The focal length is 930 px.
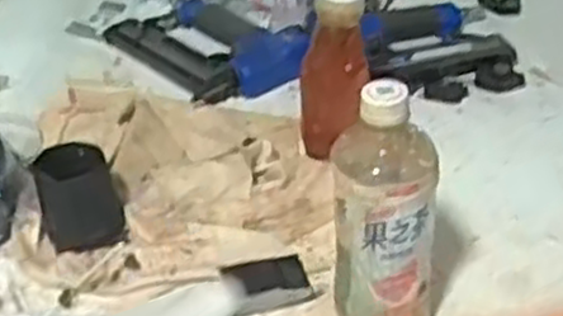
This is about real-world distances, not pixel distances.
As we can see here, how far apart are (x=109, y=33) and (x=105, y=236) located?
34.2 centimetres

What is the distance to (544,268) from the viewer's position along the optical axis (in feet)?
2.439

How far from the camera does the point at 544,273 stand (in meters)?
0.738

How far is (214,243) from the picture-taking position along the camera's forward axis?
0.768 metres

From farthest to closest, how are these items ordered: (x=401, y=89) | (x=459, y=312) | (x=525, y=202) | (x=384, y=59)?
(x=384, y=59)
(x=525, y=202)
(x=459, y=312)
(x=401, y=89)

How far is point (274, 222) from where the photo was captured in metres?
0.808

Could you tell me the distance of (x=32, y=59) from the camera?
102.9 centimetres

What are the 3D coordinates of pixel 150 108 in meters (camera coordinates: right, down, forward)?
(-0.124, -0.046, 0.915)

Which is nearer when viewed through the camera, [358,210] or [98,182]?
[358,210]

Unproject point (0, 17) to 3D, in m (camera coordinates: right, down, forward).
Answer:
(-0.310, -0.156, 1.095)

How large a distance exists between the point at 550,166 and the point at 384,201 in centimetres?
32.3

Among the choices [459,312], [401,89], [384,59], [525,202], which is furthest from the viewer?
[384,59]

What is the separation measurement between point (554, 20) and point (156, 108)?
468 millimetres

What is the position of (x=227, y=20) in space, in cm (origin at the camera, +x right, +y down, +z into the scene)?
(-5.7, -14.9, 104.7)

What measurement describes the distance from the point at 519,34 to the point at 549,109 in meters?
0.183

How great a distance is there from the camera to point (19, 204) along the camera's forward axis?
796 mm

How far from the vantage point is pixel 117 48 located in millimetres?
1028

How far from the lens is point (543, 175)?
848mm

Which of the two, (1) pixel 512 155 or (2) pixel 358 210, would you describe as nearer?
(2) pixel 358 210

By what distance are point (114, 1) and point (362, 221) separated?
61.2cm

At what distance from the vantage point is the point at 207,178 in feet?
2.665

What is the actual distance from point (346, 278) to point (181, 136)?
0.291 meters
